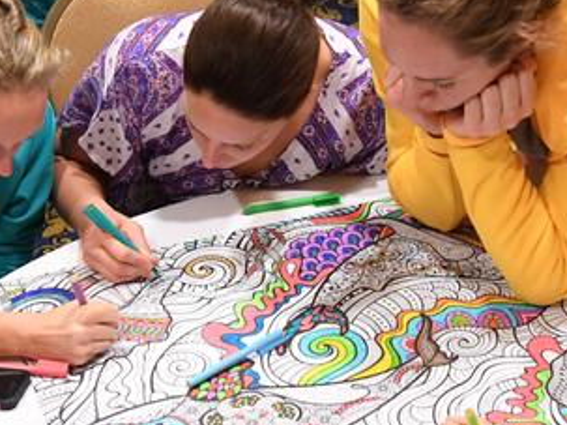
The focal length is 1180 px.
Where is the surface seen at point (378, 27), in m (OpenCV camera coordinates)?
(0.14, -0.27, 1.69)

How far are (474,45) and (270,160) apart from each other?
0.51 meters

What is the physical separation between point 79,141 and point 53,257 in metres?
0.29

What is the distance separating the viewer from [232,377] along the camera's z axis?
5.09ft

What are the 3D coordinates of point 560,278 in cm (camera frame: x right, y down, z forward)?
(39, 9, 164)

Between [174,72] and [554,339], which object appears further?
[174,72]

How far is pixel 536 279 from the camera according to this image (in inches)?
64.1

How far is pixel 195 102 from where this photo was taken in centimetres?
183

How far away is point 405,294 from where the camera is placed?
170 centimetres

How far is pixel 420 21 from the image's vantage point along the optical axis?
1.55 m

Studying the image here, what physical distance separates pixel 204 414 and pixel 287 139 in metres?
0.60

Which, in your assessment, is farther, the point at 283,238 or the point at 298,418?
the point at 283,238

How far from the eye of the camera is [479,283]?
5.66 ft

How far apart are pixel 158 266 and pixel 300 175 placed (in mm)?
324

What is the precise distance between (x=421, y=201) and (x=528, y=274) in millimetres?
249

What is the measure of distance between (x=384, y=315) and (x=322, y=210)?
297 mm

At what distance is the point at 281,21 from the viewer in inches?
70.7

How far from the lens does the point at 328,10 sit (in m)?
4.12

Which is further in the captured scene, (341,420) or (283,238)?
(283,238)

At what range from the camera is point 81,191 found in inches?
78.4

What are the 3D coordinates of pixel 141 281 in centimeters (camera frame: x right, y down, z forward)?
(-21, 10, 174)
